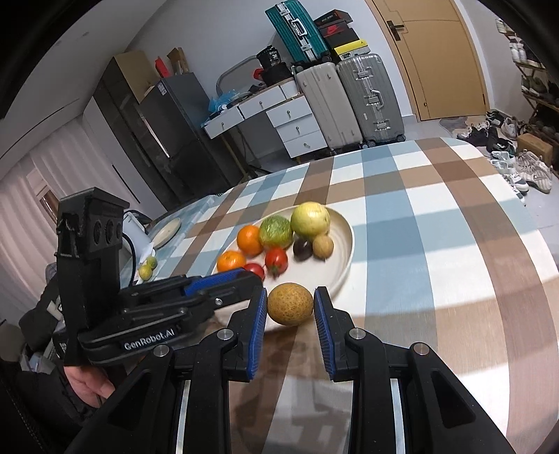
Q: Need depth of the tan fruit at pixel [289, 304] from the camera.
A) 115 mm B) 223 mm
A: A)
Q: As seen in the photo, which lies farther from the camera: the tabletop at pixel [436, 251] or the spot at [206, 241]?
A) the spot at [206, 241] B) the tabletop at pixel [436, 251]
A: A)
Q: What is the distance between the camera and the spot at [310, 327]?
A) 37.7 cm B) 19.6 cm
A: B)
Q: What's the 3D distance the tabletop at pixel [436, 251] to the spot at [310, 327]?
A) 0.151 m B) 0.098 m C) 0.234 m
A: A)
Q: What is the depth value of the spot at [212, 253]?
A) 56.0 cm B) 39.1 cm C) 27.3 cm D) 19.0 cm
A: B)
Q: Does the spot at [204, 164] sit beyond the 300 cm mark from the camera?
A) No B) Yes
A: A)
